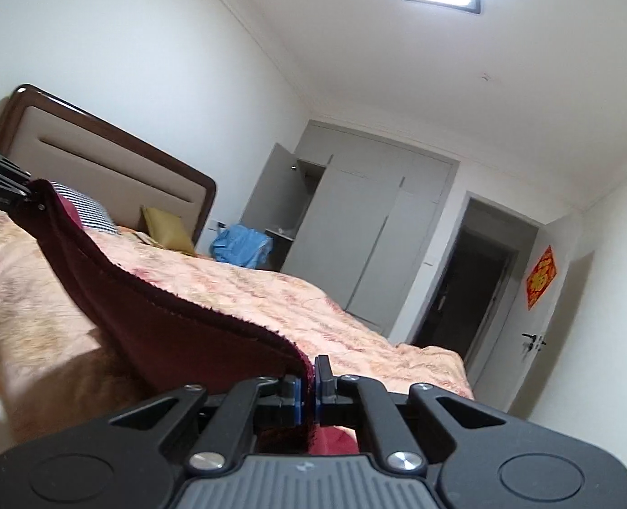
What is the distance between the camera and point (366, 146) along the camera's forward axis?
349.1 centimetres

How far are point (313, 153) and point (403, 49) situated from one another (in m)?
1.727

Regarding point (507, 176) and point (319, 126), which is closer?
point (507, 176)

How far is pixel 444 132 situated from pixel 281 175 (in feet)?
6.074

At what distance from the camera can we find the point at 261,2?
2174 millimetres

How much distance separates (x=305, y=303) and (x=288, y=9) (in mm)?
2299

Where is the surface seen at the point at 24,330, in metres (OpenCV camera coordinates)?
(-0.463, 0.110, 0.378)

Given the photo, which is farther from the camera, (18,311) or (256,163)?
(256,163)

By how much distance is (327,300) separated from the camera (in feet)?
6.763

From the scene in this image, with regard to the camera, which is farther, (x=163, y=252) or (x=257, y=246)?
(x=257, y=246)

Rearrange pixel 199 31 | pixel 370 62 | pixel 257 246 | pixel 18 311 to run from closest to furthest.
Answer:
1. pixel 18 311
2. pixel 199 31
3. pixel 370 62
4. pixel 257 246

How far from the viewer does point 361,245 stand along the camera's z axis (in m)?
3.307

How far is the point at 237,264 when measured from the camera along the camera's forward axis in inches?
121.06

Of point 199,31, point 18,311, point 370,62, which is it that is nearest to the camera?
point 18,311

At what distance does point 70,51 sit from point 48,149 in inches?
24.91

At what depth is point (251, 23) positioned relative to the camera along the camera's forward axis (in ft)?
7.700

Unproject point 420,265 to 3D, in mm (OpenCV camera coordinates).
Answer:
(1018, 94, 3095)

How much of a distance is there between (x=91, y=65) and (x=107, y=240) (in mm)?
1327

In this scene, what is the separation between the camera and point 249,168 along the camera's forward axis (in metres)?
3.245

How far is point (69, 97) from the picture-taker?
1442 mm

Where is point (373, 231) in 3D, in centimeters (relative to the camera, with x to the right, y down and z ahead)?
(59.8, -22.7, 328.8)

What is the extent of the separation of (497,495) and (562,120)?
2.808 meters

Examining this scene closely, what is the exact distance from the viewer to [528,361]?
6.323 feet
